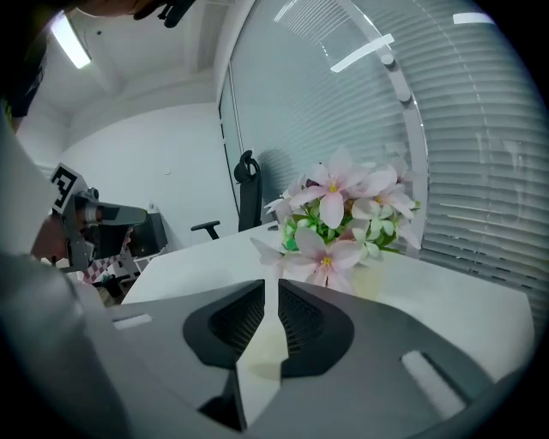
Distance of the spot at pixel [214, 149] from the lens? Reply in plain English.

That's 1708 millimeters.

Need depth of the spot at pixel [254, 215] from the camera. Reply in plain English.

Looks like 662 millimeters.

Seen from the camera, which is farther off, the spot at pixel [274, 151] or the spot at pixel [174, 185]? Reply in plain English.

The spot at pixel [174, 185] is farther.

I need the actual distance from the spot at pixel [326, 113] to the spot at pixel [254, 215], not the on-screen one. Reply in plain English.

About 535 millimeters, straight-line.

How much distance separates the camera from the spot at pixel [326, 113]? Reply in plain English.

That's 335 millimeters.

How much extra depth does the spot at pixel [213, 162] have over the spot at pixel [225, 264]? Reply in plain English.

Depth difference is 1417 millimeters.

